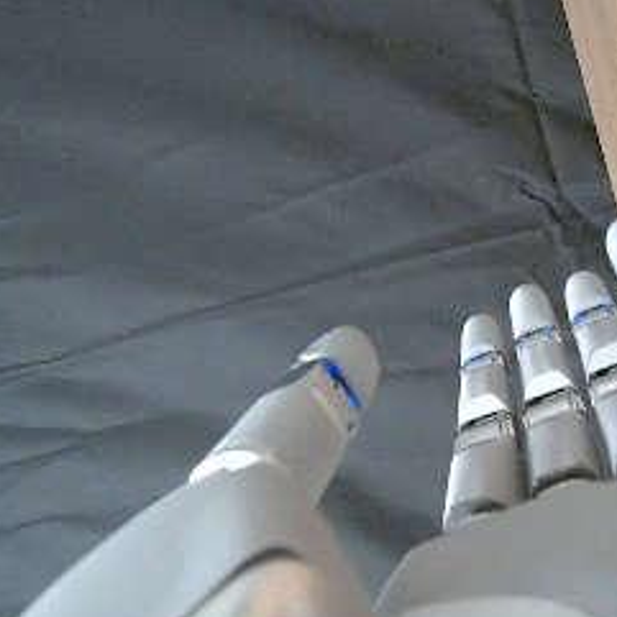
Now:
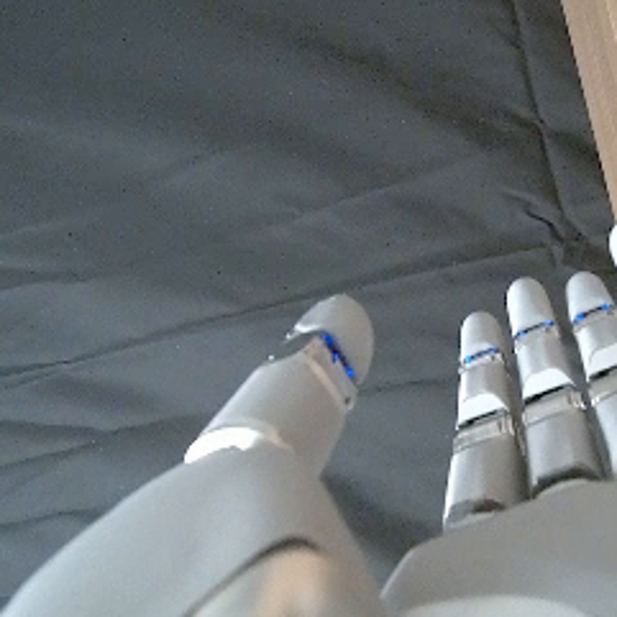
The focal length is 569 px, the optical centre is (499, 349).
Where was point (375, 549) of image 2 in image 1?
[374, 544]
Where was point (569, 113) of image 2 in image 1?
[564, 88]
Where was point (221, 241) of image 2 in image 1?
[204, 231]
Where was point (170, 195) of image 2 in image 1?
[149, 184]
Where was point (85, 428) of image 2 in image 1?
[69, 430]
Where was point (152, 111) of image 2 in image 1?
[126, 96]
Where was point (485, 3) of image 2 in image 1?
out of view
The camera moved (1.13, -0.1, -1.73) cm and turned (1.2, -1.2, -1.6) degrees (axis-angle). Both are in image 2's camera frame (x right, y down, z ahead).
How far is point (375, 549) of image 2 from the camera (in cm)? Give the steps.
Same point in image 1: (374, 544)
Lens distortion: small, but non-square pixels can throw off triangulation
Estimated depth ≈ 59.7 cm
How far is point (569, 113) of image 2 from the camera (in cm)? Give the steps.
Same point in image 1: (564, 88)
Lens distortion: small, but non-square pixels can throw off triangulation
Estimated depth ≈ 58.4 cm
